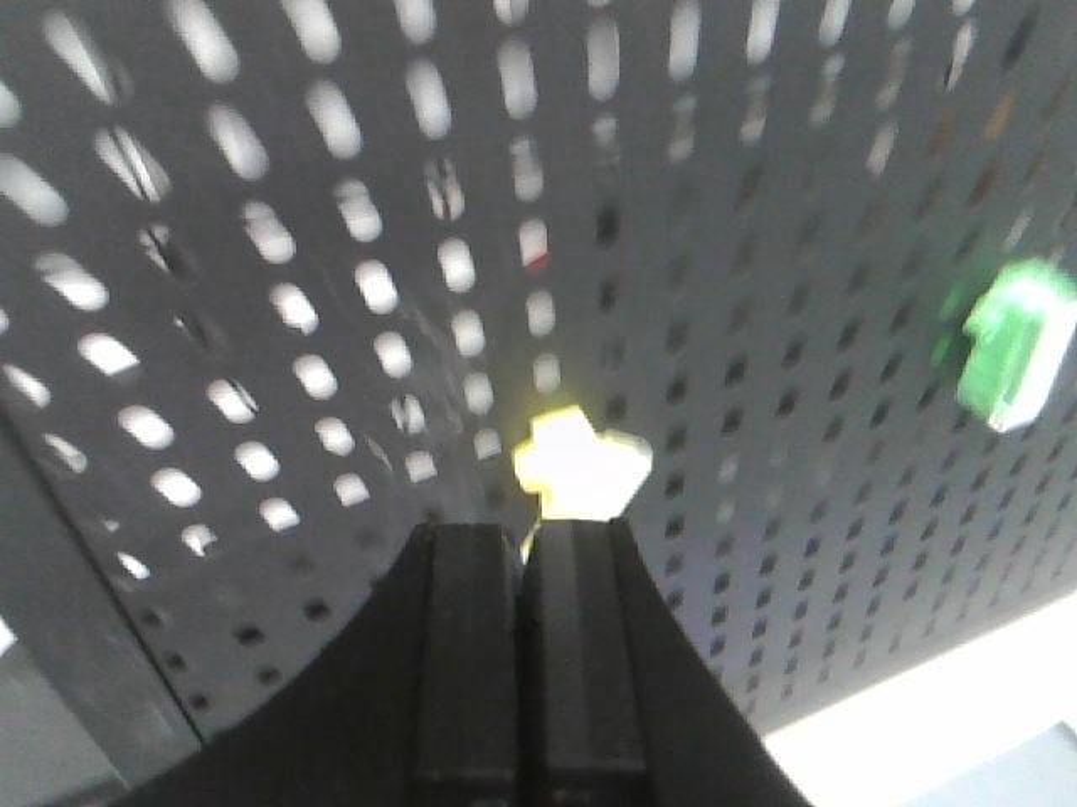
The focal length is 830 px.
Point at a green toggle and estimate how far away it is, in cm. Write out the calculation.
Location: (1017, 347)
Endpoints: (979, 414), (1053, 265)
Size in the image = √((1053 - 979)² + (414 - 265)²) = 166 px
True size ≈ 4.6 cm
Distance = focal length · true size / size in the image = 830 · 4.6 / 166 = 23.0 cm
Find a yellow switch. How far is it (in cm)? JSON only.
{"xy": [578, 463], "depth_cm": 19.1}
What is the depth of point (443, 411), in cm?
18.2
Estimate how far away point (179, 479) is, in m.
0.169
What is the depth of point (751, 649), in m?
0.277
